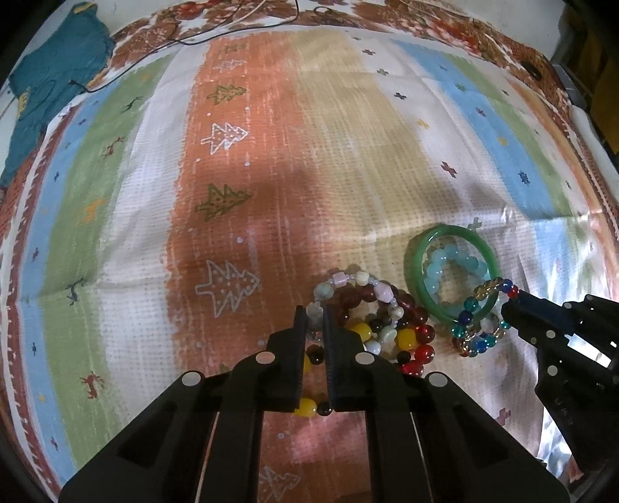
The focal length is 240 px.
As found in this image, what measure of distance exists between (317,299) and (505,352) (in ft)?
0.525

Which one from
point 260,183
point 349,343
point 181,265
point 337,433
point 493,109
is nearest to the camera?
point 349,343

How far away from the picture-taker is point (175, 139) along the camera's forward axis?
174mm

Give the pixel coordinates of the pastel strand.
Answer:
(362, 279)

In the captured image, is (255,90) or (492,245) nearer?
(492,245)

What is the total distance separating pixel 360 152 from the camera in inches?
7.00

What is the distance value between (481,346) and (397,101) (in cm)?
24.3

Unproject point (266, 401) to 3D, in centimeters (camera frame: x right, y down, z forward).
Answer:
(-1.4, 4.4, 6.1)

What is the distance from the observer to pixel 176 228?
0.482 ft

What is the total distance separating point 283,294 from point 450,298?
0.114m

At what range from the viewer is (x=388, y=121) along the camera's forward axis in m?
0.192

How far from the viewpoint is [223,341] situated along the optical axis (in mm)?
129

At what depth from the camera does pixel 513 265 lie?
0.153 metres

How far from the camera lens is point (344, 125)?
7.38 inches

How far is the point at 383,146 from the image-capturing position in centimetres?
18.1

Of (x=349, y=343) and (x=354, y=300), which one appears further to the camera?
(x=354, y=300)

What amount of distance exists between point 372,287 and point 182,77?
32.5cm

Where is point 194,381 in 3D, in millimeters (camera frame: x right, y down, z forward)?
(-38, 40, 61)
